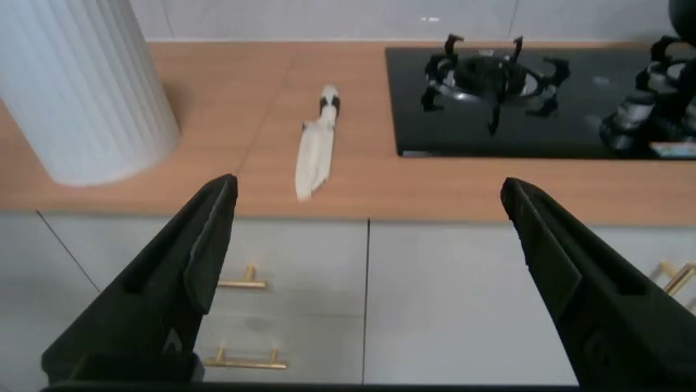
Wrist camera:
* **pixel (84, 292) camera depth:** 58.0 cm
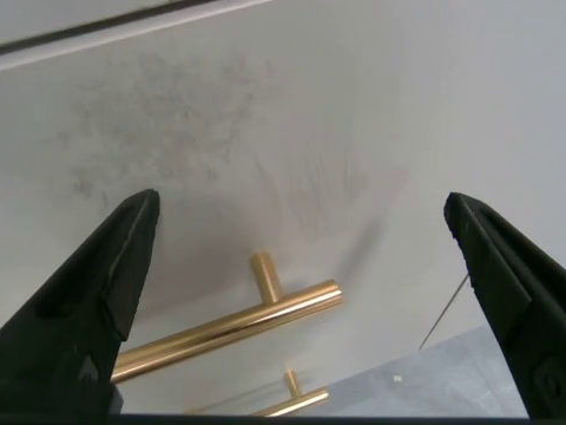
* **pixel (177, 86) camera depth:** 13.2 cm
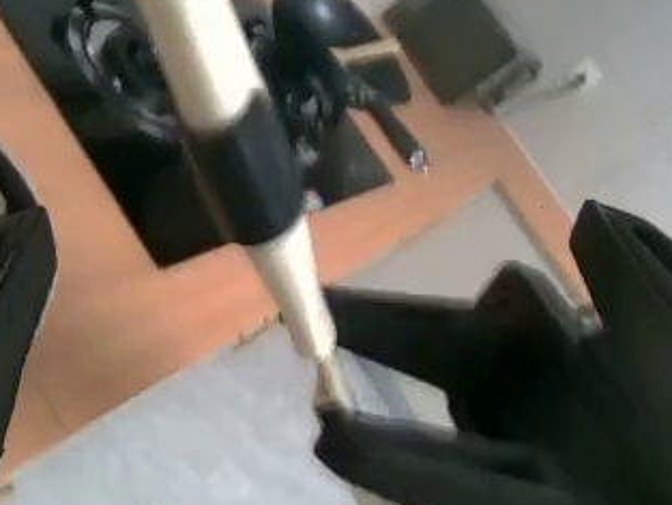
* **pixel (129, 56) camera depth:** 84.7 cm
